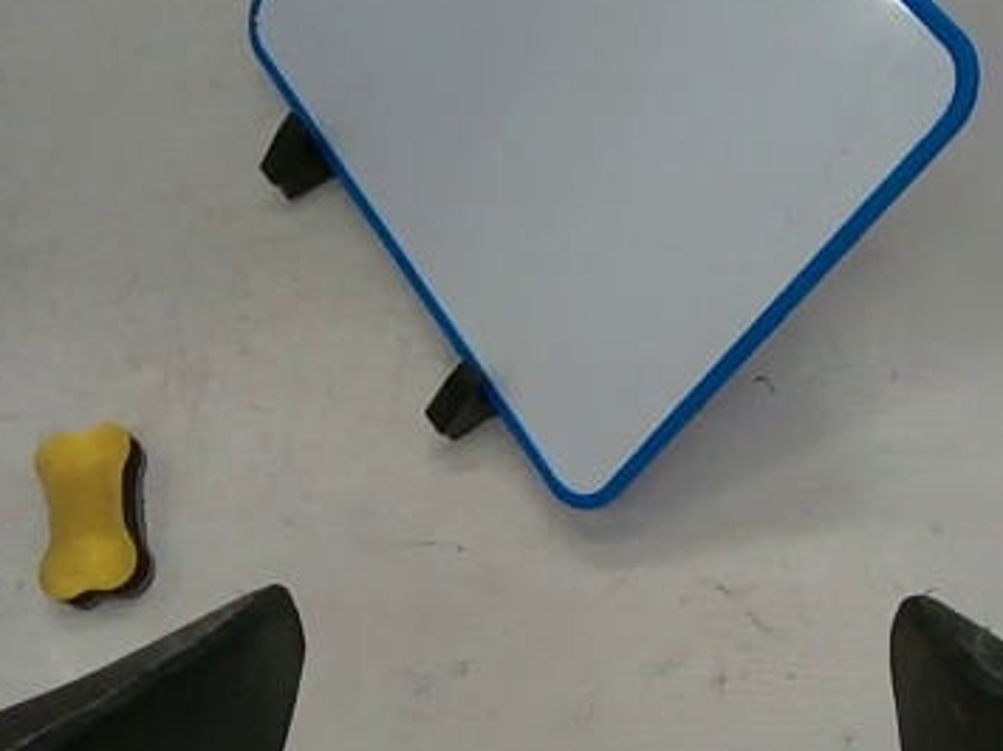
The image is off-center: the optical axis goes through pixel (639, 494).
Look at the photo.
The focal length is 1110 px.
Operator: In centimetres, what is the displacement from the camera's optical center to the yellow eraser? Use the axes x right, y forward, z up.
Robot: [-22.3, 44.7, 1.0]
